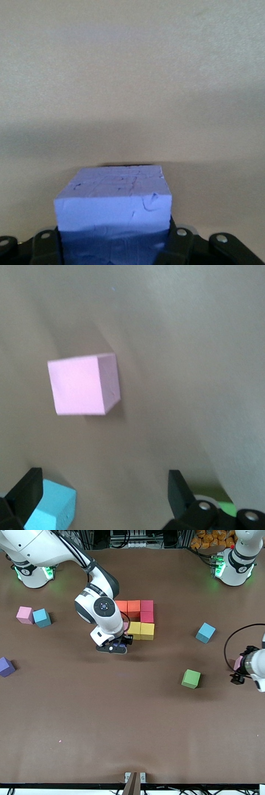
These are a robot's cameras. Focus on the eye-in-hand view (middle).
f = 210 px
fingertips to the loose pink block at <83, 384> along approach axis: 2.7 inches
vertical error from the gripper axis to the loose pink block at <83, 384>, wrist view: 2.9 inches up
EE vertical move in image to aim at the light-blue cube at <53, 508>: down
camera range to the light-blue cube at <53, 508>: 12.1 inches
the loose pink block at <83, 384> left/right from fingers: 1.1 inches to the left
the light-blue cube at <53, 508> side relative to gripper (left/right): left
